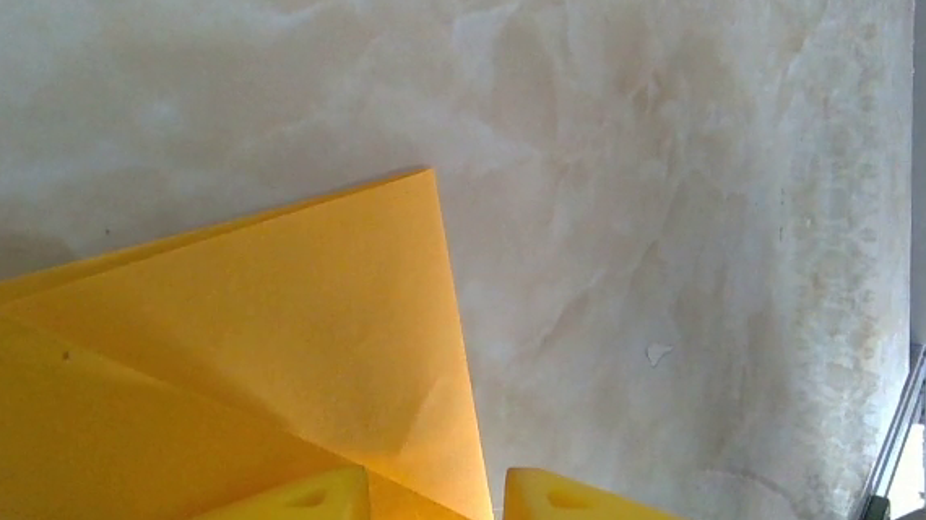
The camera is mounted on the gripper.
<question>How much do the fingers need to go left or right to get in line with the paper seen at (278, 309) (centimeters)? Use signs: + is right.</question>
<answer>-2.2</answer>
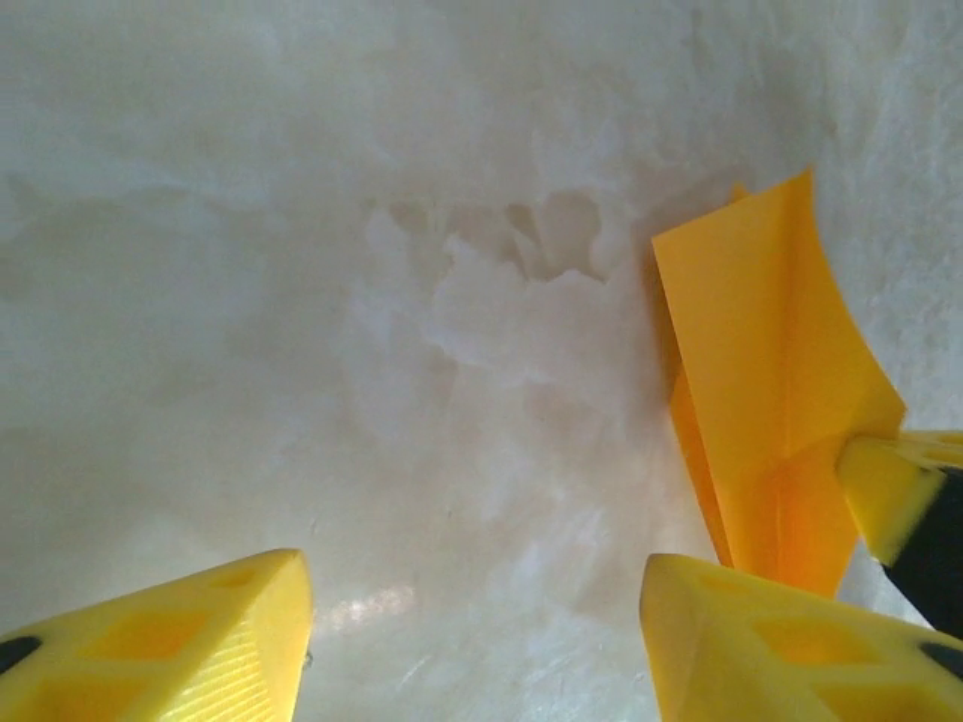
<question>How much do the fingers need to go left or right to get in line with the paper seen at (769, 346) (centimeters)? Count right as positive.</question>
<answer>+10.8</answer>
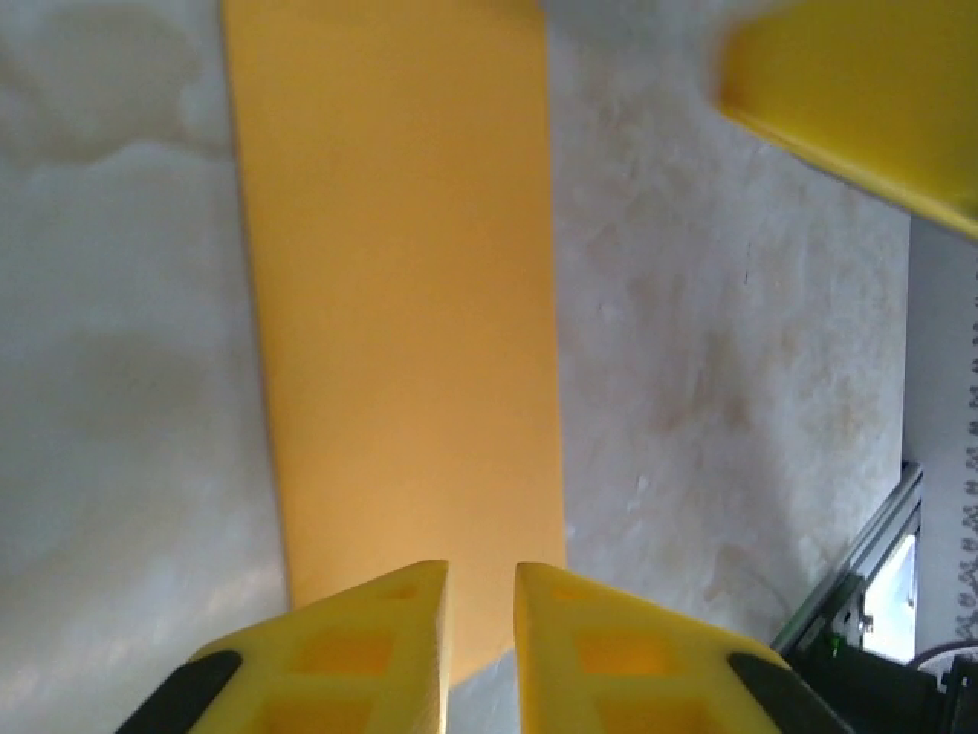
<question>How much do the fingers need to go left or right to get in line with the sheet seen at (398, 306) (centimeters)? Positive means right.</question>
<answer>-2.2</answer>
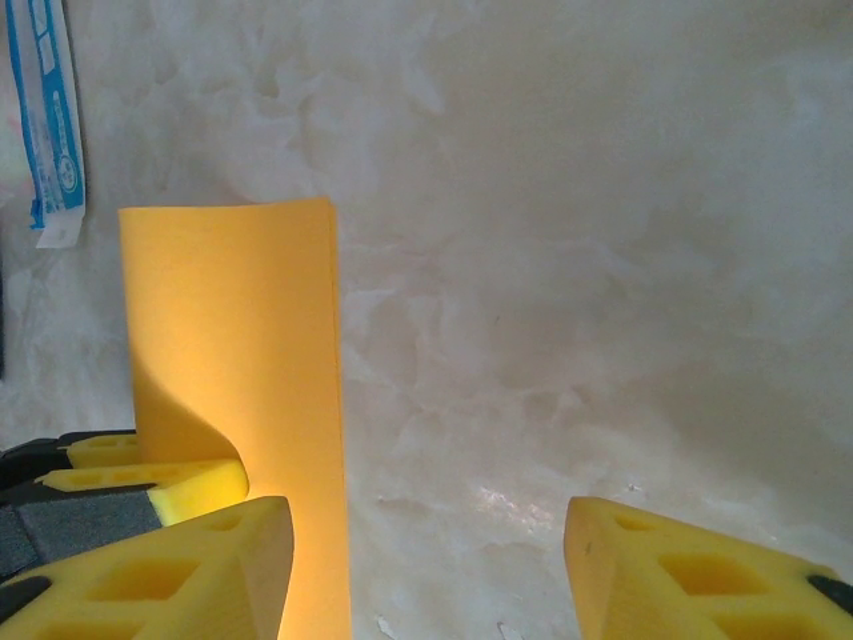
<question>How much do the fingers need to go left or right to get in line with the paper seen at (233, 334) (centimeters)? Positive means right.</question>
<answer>-7.0</answer>
